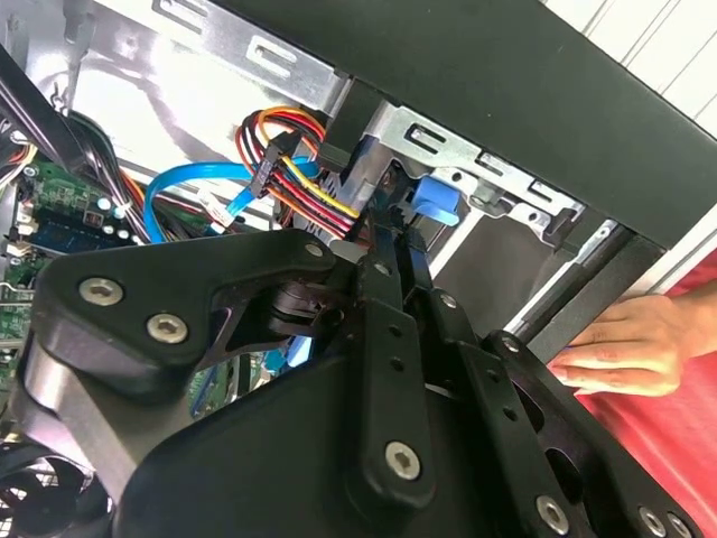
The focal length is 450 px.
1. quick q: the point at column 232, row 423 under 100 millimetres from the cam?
Yes
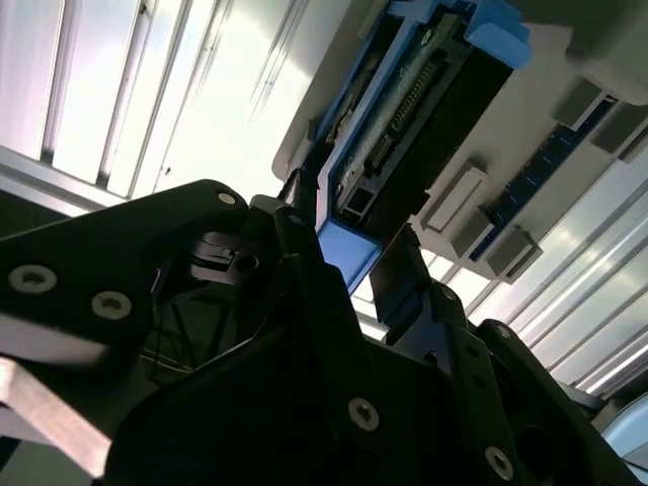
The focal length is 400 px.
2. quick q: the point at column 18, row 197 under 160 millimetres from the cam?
No
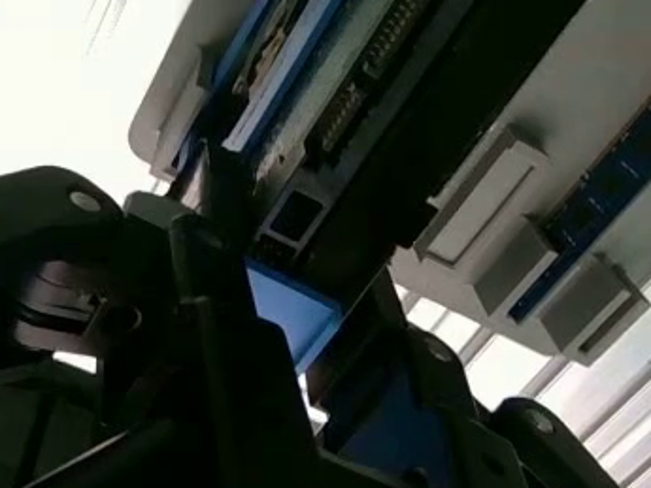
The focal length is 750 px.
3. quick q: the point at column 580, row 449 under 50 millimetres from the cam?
No
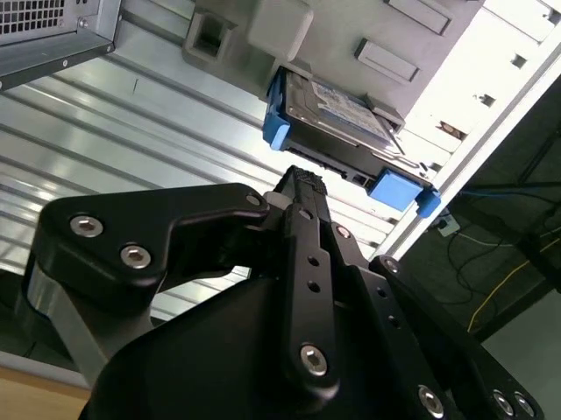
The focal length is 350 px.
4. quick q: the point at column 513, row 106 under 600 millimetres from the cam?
Yes
